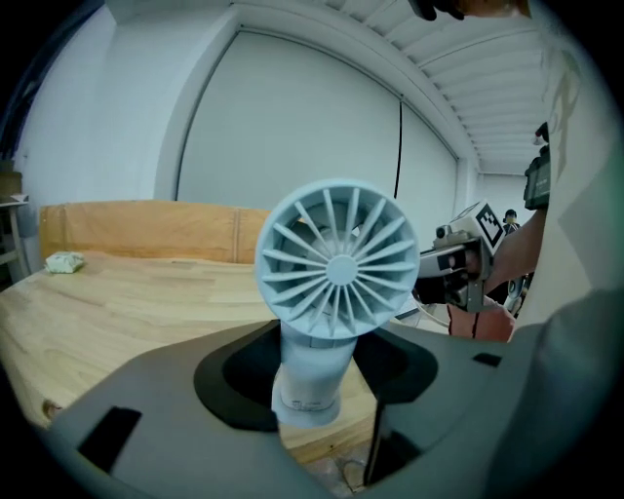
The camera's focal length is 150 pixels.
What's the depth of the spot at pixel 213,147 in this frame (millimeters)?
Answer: 721 mm.
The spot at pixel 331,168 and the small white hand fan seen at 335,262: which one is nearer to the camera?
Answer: The small white hand fan seen at 335,262.
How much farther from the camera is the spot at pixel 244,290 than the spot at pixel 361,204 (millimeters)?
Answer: 381 mm.
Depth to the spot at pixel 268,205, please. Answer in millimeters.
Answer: 940 mm.
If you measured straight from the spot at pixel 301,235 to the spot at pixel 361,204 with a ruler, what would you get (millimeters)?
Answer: 30 mm.
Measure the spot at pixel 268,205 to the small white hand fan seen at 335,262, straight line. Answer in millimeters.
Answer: 979 mm.
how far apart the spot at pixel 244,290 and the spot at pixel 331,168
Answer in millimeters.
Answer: 1018 mm.
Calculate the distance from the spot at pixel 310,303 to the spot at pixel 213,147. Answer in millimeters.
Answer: 1132 mm.
